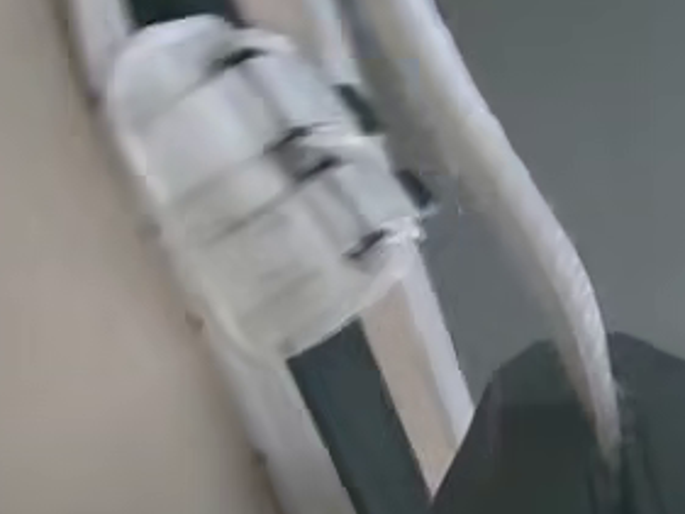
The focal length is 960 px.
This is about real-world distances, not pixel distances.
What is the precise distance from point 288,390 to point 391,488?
6.4 cm

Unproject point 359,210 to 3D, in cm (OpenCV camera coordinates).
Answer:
(0.6, -1.5, 31.0)

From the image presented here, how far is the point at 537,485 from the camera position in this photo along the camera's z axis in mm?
65

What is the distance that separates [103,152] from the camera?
30.7 centimetres

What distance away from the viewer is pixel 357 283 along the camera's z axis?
0.309 metres

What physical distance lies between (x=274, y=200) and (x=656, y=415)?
0.237 metres

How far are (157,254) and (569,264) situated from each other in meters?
0.253

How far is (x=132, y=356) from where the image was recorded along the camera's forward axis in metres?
0.287

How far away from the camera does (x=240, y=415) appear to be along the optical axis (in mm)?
327

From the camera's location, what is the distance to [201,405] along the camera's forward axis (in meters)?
0.311

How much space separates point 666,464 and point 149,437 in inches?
9.07

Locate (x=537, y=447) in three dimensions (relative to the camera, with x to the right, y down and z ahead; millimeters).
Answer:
(14, 14, 69)

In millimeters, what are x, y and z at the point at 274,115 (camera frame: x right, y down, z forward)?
(-20, -43, 303)

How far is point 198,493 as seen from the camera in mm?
294

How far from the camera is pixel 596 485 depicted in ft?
0.214

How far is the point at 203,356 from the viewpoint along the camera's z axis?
323 mm
